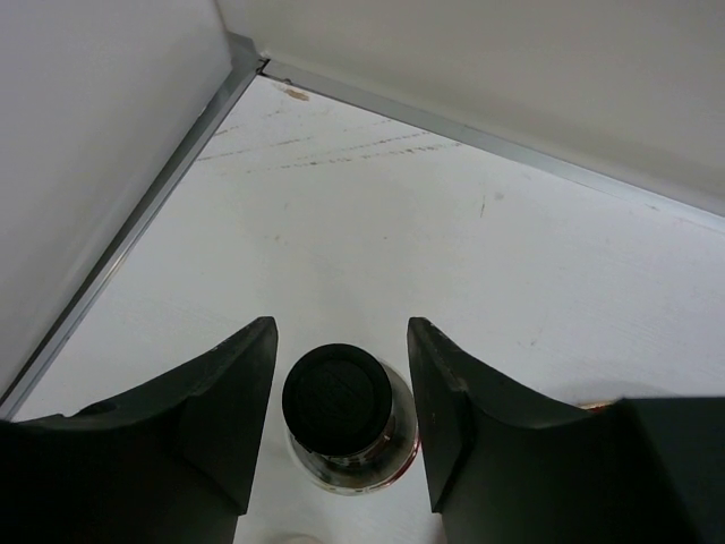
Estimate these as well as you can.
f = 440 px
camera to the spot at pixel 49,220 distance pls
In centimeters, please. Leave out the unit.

41.4

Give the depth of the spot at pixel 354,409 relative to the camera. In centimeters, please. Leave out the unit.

12.2

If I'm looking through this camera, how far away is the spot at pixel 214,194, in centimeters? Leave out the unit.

44.5

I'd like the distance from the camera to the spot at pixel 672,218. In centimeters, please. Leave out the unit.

41.5

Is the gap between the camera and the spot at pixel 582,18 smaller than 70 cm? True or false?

true

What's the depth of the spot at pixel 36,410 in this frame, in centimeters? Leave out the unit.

37.3

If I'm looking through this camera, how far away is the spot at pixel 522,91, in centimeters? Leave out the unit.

41.9

